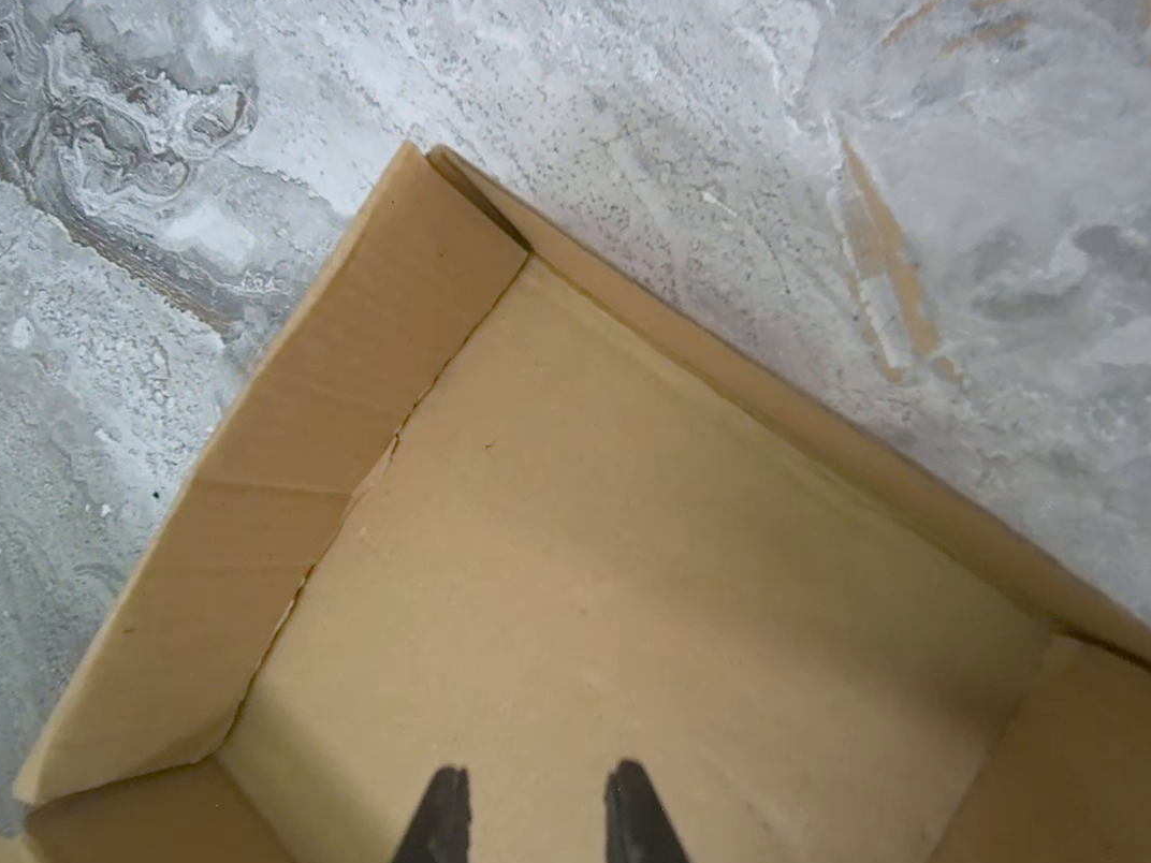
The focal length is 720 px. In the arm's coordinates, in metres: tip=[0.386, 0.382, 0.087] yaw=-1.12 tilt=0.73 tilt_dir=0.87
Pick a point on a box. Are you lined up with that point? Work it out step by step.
Box: pixel (532, 547)
Going straight down, the gripper lands at: (655, 704)
Offset right in the image ~ -0.029 m
Offset up in the image ~ 0.032 m
Image right, in the arm's axes = (cos(yaw), sin(yaw)) = (cos(-1.12), sin(-1.12)) = (0.436, -0.900)
Image up, in the arm's axes = (-sin(yaw), cos(yaw)) = (0.900, 0.436)
Move = offset right * image right + offset up * image up = -0.029 * (0.436, -0.900) + 0.032 * (0.900, 0.436) = (0.016, 0.040) m
New position = tip + move = (0.386, 0.382) + (0.016, 0.040) = (0.402, 0.422) m
Length of the move = sqrt(0.016**2 + 0.040**2) = 0.043 m
Lined up (within 0.02 m)? 0.043 >= 0.02, so no
